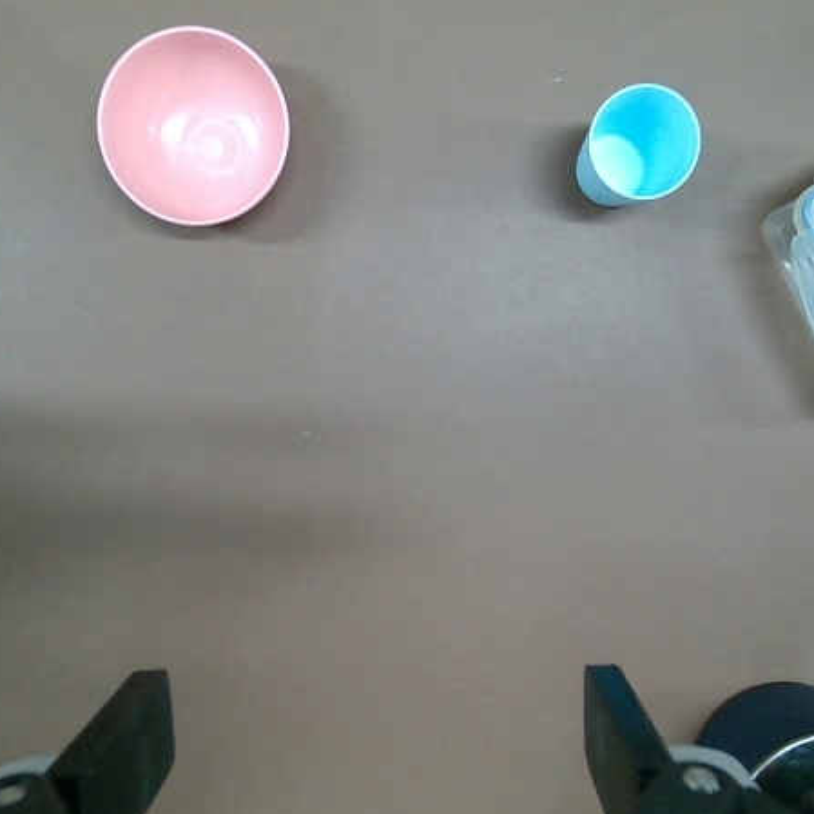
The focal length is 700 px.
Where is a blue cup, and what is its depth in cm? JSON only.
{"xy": [642, 145], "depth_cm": 54.5}
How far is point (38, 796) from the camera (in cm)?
10.3
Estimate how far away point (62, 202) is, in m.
0.545
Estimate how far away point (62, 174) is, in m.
0.543
